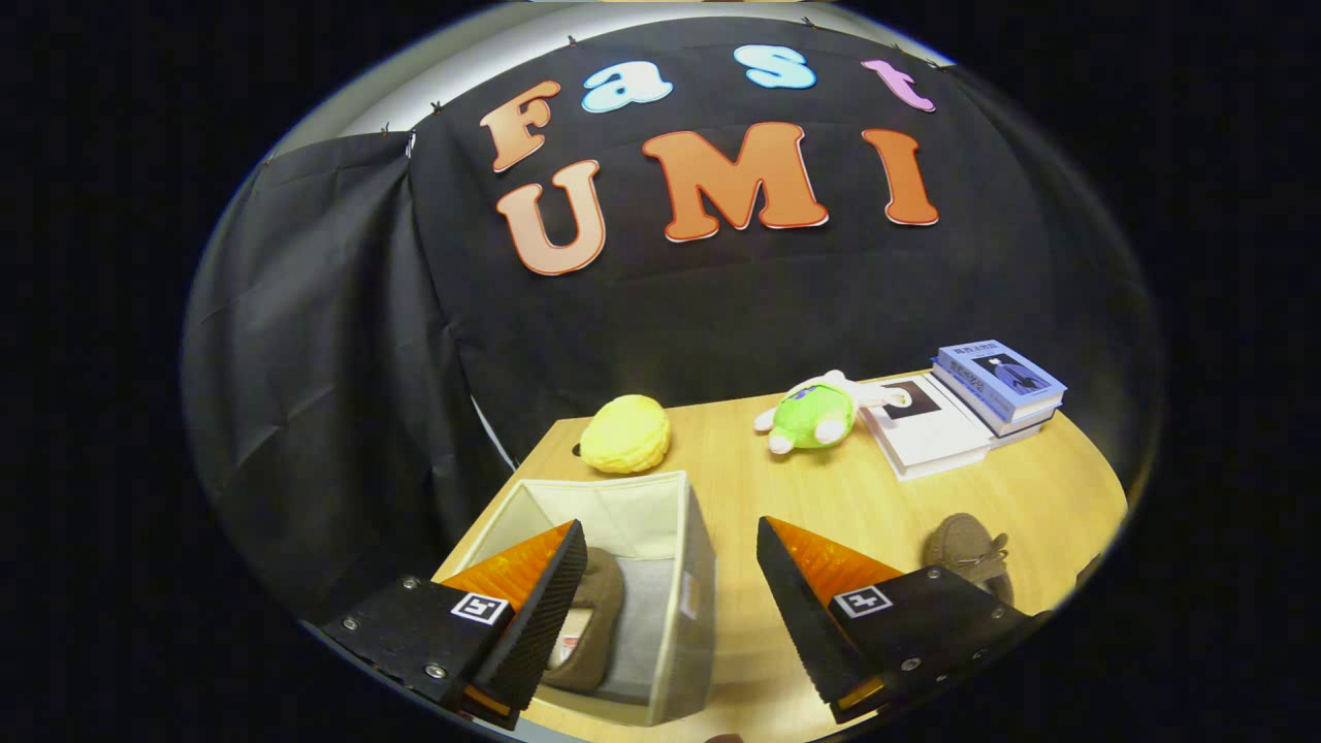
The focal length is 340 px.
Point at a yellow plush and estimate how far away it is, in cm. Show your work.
Location: (624, 434)
Endpoints: (593, 416), (664, 457)
Apparent size = sqrt((664 - 593)^2 + (457 - 416)^2) = 82 px
Real size ≈ 14.2 cm
Distance = focal length * real size / apparent size = 340 * 14.2 / 82 = 58.9 cm
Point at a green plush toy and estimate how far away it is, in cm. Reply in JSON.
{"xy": [816, 416], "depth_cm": 44.5}
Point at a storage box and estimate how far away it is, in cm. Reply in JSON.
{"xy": [661, 579], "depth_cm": 33.3}
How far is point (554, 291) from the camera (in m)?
0.80
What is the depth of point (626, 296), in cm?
77.5
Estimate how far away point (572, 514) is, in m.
0.34
